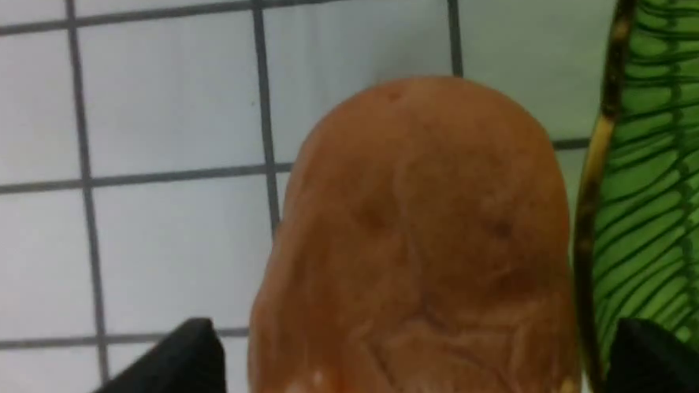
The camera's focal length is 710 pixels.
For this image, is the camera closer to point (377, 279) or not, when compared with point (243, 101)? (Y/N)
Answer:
Y.
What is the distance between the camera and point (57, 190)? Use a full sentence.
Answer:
Along the camera's viewing axis, point (57, 190) is 18.4 centimeters out.
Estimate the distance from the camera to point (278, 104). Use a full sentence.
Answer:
The picture puts point (278, 104) at a depth of 17.3 centimeters.
